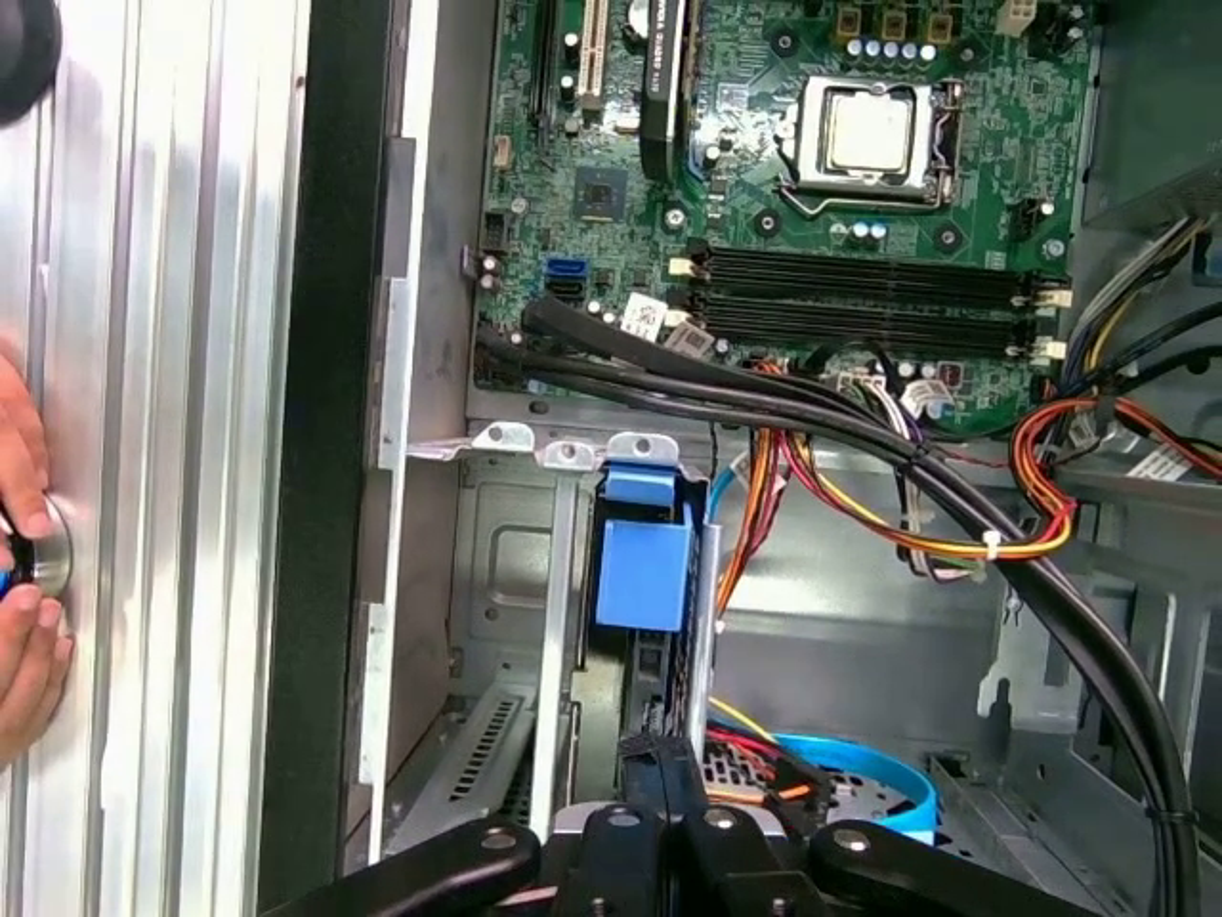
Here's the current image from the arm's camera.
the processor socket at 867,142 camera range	12 inches
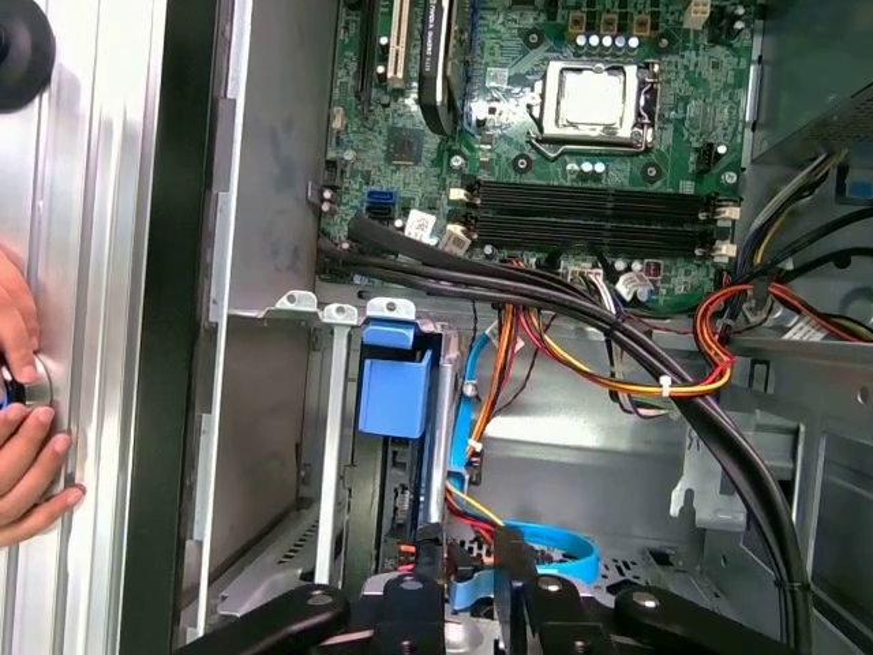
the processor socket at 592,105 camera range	12 inches
